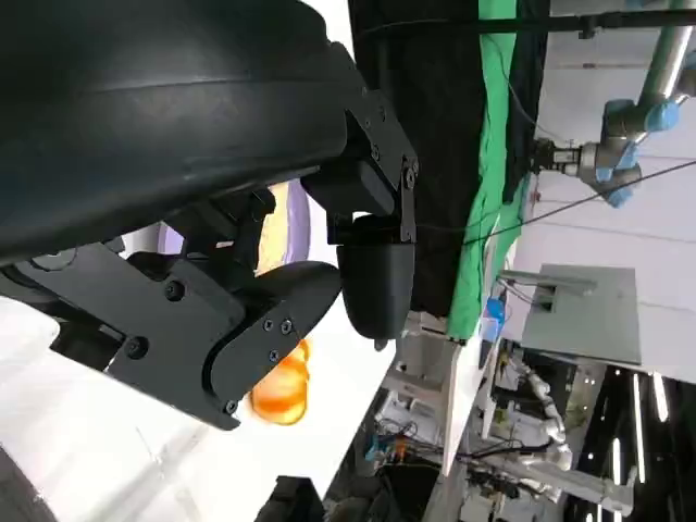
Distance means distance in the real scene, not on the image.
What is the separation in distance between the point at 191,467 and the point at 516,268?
2057 mm

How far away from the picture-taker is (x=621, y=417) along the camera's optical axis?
387.3 centimetres

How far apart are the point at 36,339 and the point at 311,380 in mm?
363

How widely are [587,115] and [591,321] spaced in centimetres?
95.1

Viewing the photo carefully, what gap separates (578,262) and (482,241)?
126.4cm

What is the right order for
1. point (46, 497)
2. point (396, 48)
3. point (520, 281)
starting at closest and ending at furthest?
point (46, 497)
point (396, 48)
point (520, 281)

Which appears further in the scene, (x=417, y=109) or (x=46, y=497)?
(x=417, y=109)

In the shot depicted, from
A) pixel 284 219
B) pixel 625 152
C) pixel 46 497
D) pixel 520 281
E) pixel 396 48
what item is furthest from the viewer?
pixel 520 281

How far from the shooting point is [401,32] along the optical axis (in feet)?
2.73

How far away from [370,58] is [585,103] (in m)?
1.33

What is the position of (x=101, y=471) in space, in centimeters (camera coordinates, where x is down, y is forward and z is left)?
(15.3, 31.0, 18.4)

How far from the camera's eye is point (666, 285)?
187.8 centimetres

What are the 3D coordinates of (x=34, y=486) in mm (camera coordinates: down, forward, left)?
(143, 269, 203)

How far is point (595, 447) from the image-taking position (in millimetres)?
3929

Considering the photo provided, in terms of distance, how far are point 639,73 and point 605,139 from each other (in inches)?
30.54

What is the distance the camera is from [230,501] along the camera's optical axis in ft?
1.47

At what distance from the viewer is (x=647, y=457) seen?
355.2 cm

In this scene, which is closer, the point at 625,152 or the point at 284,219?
the point at 284,219

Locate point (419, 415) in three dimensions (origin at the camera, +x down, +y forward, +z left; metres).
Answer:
(0.818, 2.275, -0.348)

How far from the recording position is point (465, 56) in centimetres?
82.5

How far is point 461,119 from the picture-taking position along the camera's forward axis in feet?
2.90

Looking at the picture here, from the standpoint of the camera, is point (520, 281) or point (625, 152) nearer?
point (625, 152)

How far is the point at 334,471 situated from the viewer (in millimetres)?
675
